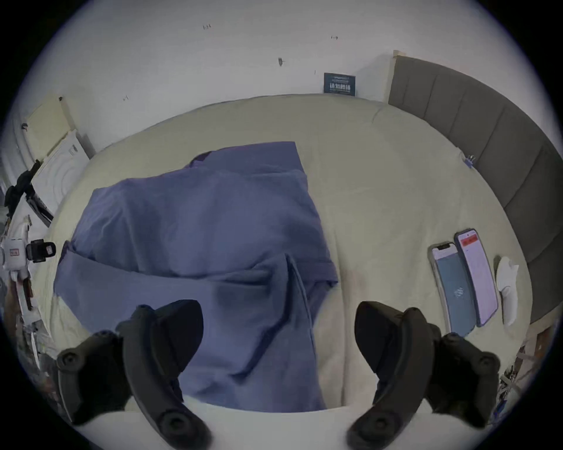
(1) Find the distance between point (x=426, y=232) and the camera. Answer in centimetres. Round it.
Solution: Around 18 cm.
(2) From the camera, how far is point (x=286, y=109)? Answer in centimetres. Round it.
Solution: Around 47 cm.
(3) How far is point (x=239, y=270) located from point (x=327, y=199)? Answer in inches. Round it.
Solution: Around 6 in.
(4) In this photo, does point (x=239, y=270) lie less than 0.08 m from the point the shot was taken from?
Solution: No.
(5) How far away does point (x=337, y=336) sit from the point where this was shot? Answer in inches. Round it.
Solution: Around 5 in.
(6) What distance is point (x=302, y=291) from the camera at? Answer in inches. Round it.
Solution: Around 6 in.
